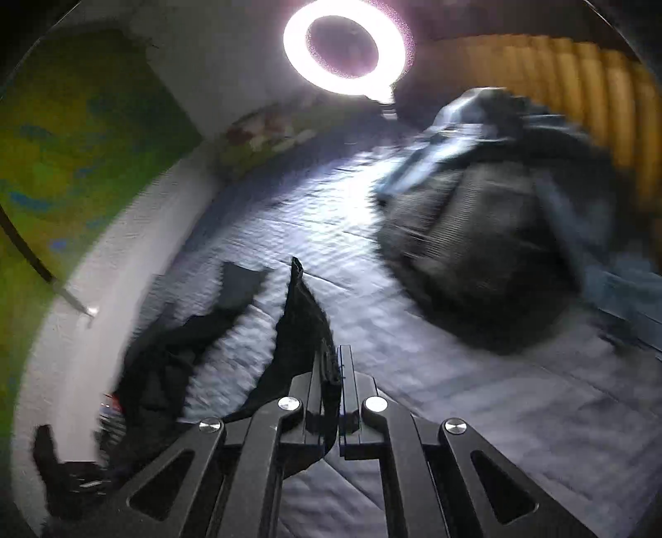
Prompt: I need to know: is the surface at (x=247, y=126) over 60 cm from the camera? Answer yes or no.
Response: Yes

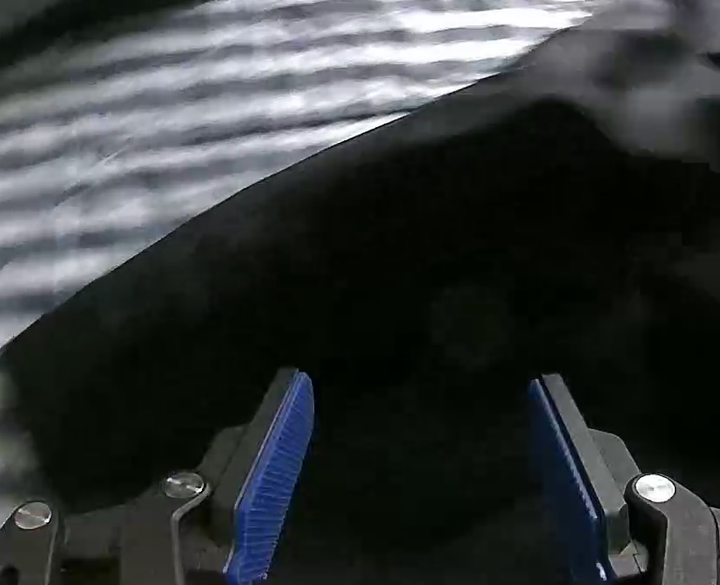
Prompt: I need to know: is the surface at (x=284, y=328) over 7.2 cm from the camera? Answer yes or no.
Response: Yes

